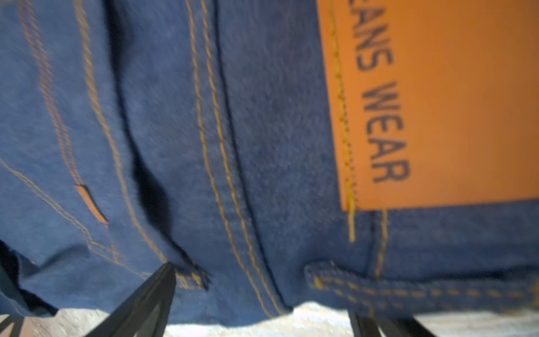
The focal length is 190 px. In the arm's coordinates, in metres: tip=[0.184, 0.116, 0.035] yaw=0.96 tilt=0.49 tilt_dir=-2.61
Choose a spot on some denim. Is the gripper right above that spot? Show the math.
Denim: pixel (217, 70)
Where the gripper would land: (254, 272)
Offset right in the picture ≈ -0.003 m
Offset up in the picture ≈ 0.083 m
Picture right, in the arm's axes = (cos(yaw), sin(yaw)) = (cos(0.96), sin(0.96)) = (0.574, 0.819)
Picture up, in the arm's axes = (-sin(yaw), cos(yaw)) = (-0.819, 0.574)
Move = offset right × picture right + offset up × picture up = -0.003 × (0.574, 0.819) + 0.083 × (-0.819, 0.574) = (-0.070, 0.045) m
Target = tip + move = (0.184, 0.116) + (-0.070, 0.045) = (0.114, 0.161) m
Distance to move = √((-0.070)² + 0.045²) = 0.083 m
Lined up (within 0.02 m)? 0.083 ≥ 0.02, so no
